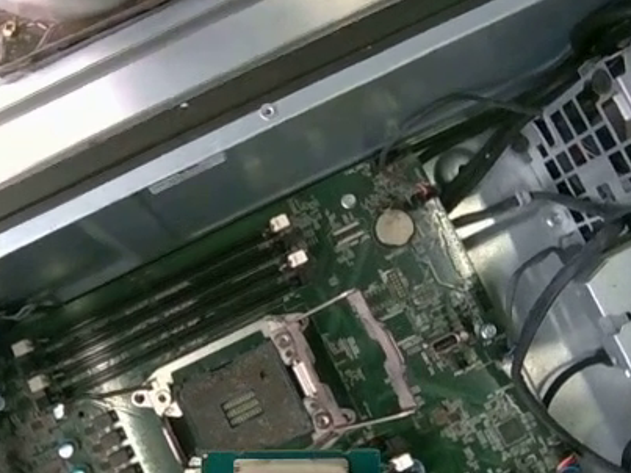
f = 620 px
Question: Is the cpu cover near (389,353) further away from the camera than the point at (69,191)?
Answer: Yes

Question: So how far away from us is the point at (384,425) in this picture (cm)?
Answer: Around 32.3 centimeters.

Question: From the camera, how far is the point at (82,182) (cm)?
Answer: Depth: 18.3 centimeters.

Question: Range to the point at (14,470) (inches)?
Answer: The point at (14,470) sits about 12.0 inches away.

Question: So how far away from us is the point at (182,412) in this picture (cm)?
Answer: Maybe 31.2 centimeters.

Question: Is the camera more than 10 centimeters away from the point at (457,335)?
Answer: Yes

